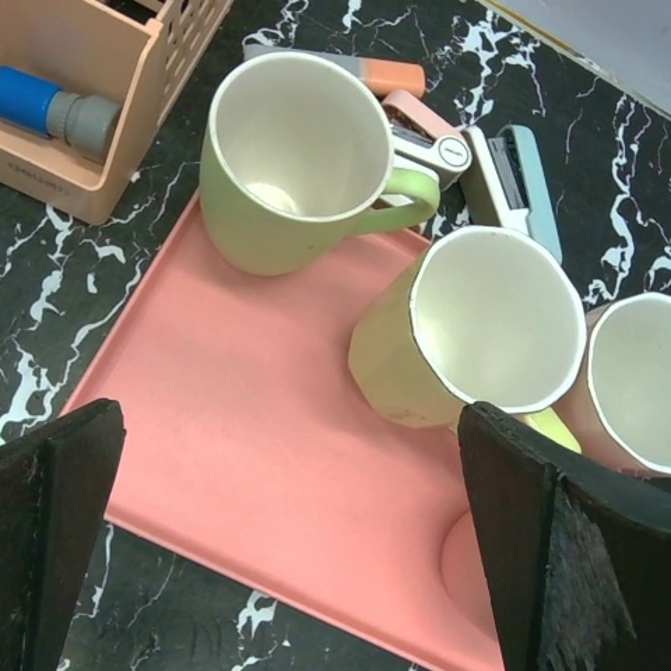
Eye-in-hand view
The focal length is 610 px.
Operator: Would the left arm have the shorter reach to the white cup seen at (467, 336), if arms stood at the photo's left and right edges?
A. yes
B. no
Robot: B. no
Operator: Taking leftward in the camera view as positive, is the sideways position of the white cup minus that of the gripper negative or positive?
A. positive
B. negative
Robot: B. negative
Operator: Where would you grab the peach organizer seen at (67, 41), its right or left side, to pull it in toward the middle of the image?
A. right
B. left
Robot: A. right
